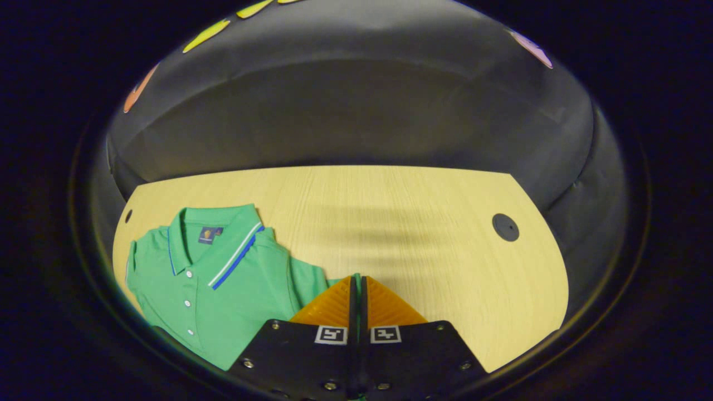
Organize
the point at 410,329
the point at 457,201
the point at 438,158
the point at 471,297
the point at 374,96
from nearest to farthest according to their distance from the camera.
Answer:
1. the point at 410,329
2. the point at 471,297
3. the point at 374,96
4. the point at 457,201
5. the point at 438,158

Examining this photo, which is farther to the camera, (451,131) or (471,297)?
(451,131)

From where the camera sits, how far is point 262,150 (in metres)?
0.253

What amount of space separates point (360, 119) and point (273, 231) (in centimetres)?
20.5

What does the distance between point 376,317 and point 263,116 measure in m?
0.291

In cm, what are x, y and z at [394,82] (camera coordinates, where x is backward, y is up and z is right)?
(-17.9, 18.5, 4.8)

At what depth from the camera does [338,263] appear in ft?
0.541

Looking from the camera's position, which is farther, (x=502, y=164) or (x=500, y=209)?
(x=502, y=164)

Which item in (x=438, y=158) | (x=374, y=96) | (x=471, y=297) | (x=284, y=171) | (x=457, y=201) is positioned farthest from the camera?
(x=438, y=158)

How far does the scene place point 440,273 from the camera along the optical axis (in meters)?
0.151

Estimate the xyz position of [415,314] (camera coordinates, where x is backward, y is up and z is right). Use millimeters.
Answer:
(-83, -73, 34)

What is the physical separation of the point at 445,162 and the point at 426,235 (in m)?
0.200

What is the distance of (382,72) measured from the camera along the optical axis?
16.7cm

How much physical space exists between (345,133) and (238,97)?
0.600 ft

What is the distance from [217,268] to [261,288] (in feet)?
0.220

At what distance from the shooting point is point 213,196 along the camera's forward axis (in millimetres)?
229

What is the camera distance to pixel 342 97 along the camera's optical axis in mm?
197

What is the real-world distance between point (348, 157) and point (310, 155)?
6.4cm

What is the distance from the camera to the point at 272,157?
0.884 feet

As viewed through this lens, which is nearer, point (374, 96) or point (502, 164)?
point (374, 96)

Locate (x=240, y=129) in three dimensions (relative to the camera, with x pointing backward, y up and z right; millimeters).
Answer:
(-213, 136, -185)

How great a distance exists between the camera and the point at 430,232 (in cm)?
18.7

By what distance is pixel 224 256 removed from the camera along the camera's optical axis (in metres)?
0.162
